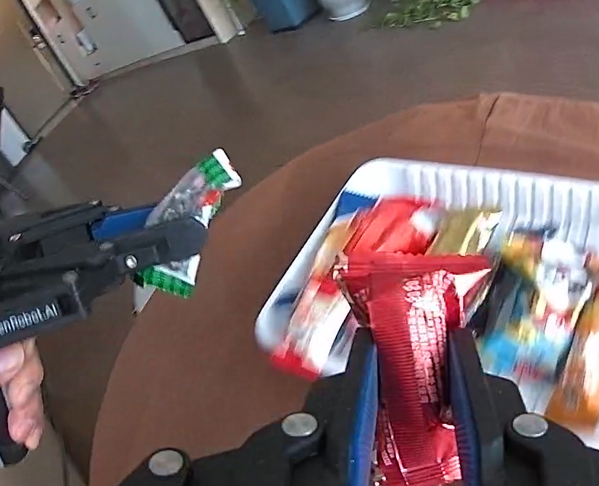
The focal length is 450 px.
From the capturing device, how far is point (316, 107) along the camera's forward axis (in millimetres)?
1590

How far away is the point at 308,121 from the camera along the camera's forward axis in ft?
5.144

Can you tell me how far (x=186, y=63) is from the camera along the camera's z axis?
9.311ft

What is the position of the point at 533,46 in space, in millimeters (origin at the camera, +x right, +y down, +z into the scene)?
(739, -659, 1201)

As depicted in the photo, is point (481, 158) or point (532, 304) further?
point (481, 158)

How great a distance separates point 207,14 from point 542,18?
6.811 feet

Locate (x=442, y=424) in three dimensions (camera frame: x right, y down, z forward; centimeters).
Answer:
(3.4, 4.6, 10.0)

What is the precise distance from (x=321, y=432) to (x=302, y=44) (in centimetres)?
221.8

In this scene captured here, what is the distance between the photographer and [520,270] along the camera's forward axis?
0.757 feet

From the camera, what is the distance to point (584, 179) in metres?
0.296

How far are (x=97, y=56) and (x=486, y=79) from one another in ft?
12.838

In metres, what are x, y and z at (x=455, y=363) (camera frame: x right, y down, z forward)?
(0.035, 0.028, 0.093)

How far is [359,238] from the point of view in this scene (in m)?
0.308

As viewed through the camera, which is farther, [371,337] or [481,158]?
[481,158]

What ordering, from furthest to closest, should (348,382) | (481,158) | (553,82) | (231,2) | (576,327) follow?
(231,2) → (553,82) → (481,158) → (576,327) → (348,382)

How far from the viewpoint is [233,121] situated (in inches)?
73.04

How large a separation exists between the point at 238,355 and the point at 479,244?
8.61 inches

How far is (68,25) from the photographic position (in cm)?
363.3

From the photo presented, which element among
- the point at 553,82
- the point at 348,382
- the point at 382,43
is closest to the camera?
the point at 348,382

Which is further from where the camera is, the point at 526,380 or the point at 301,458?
the point at 526,380

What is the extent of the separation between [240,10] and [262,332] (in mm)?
2731

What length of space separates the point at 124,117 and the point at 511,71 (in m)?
2.499

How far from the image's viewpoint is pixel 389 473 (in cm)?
10.2
